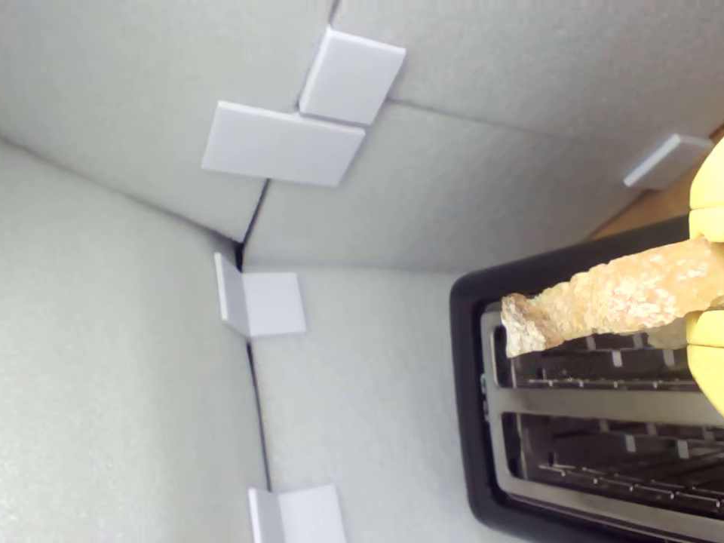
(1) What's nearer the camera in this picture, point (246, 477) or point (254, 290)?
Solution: point (246, 477)
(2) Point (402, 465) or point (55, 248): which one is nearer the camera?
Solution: point (55, 248)
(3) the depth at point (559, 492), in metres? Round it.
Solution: 0.44
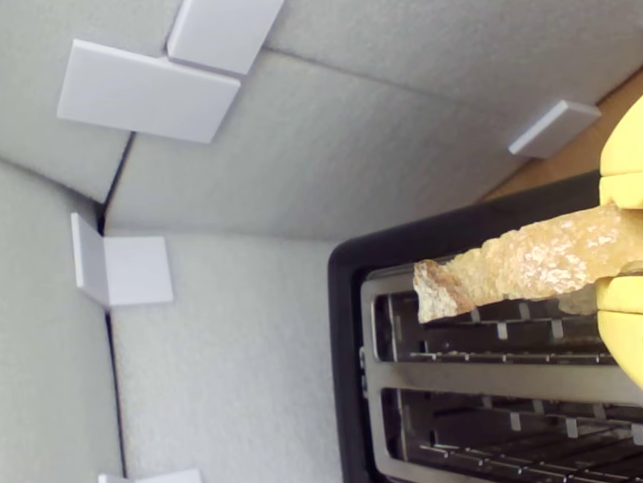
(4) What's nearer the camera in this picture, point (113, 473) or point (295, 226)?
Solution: point (113, 473)
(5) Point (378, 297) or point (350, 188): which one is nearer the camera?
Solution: point (378, 297)
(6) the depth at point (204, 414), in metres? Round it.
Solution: 0.53
